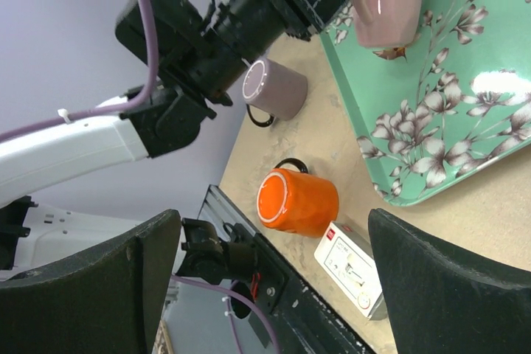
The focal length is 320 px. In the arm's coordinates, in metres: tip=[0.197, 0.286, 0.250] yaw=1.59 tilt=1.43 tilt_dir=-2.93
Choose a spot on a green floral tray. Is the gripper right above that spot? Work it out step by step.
Green floral tray: at (454, 97)
Spot straight below the gripper: (495, 268)
Error right in the image ≈ 0.010 m, ignoring height (the point only appears left of the landing spot because of the viewpoint)
Error up in the image ≈ 0.175 m
Image right, in the arm's axes = (cos(yaw), sin(yaw)) = (cos(1.59), sin(1.59)) = (-0.019, 1.000)
Image up, in the arm's axes = (-sin(yaw), cos(yaw)) = (-1.000, -0.019)
Move = error right × image right + error up × image up = 0.010 × (-0.019, 1.000) + 0.175 × (-1.000, -0.019) = (-0.175, 0.007) m
New position = tip + move = (0.197, 0.286) + (-0.175, 0.007) = (0.022, 0.293) m
Length of the move = √((-0.175)² + 0.007²) = 0.175 m
Lined up (within 0.02 m)? 0.175 ≥ 0.02, so no
